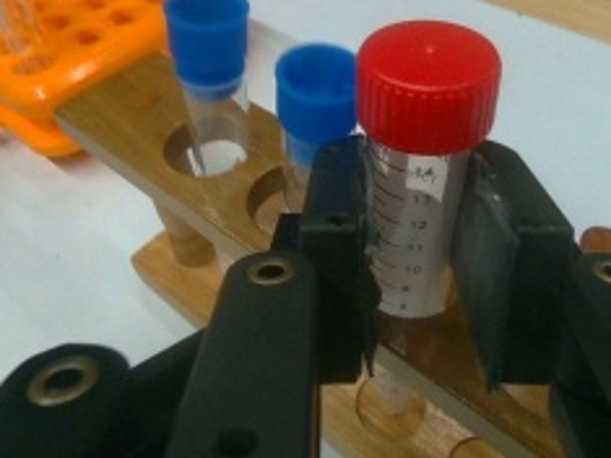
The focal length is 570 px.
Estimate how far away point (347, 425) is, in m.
0.158
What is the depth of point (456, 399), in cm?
9.4
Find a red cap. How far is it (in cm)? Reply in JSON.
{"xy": [427, 61], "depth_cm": 6.8}
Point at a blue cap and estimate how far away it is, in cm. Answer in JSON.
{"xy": [204, 6], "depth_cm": 11.0}
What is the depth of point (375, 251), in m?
0.084
